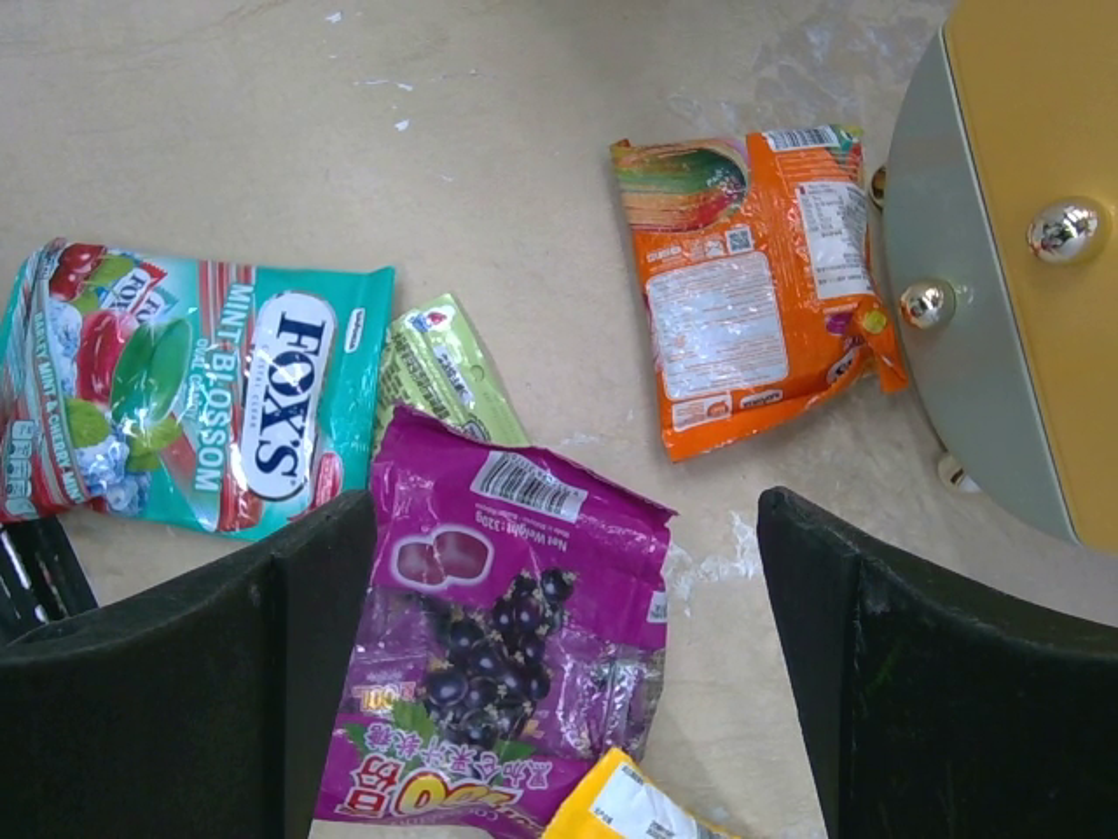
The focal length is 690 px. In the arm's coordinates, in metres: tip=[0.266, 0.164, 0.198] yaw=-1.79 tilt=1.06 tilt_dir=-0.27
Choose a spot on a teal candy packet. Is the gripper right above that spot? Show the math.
Teal candy packet: at (196, 394)
Where the gripper would land: (544, 519)
Error right in the image ≈ -0.152 m
Error up in the image ≈ 0.055 m
Image right, in the arm's axes = (cos(yaw), sin(yaw)) = (cos(-1.79), sin(-1.79)) = (-0.217, -0.976)
Image up, in the arm's axes = (-sin(yaw), cos(yaw)) = (0.976, -0.217)
Move = error right · image right + error up · image up = -0.152 · (-0.217, -0.976) + 0.055 · (0.976, -0.217) = (0.087, 0.136) m
New position = tip + move = (0.266, 0.164) + (0.087, 0.136) = (0.353, 0.300) m
Distance to move = √(0.087² + 0.136²) = 0.161 m
Lined up (within 0.02 m)? 0.161 ≥ 0.02, so no
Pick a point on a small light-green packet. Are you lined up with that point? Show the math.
Small light-green packet: at (437, 367)
Where the gripper would land: (544, 519)
Error right in the image ≈ -0.049 m
Error up in the image ≈ 0.073 m
Image right, in the arm's axes = (cos(yaw), sin(yaw)) = (cos(-1.79), sin(-1.79)) = (-0.217, -0.976)
Image up, in the arm's axes = (-sin(yaw), cos(yaw)) = (0.976, -0.217)
Move = error right · image right + error up · image up = -0.049 · (-0.217, -0.976) + 0.073 · (0.976, -0.217) = (0.082, 0.032) m
New position = tip + move = (0.266, 0.164) + (0.082, 0.032) = (0.348, 0.196) m
Distance to move = √(0.082² + 0.032²) = 0.088 m
Lined up (within 0.02 m)? 0.088 ≥ 0.02, so no
